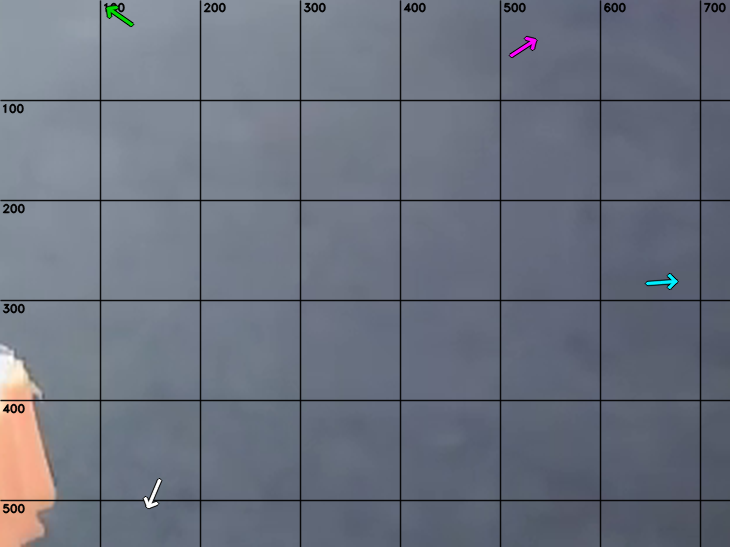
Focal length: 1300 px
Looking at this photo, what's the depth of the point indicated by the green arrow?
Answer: ~36.4 in
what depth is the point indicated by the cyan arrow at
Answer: ~22.6 in
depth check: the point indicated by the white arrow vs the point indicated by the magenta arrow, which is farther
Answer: the point indicated by the magenta arrow
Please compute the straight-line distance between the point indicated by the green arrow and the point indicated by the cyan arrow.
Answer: ~20.6 in
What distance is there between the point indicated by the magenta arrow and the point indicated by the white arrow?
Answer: ~19.5 in
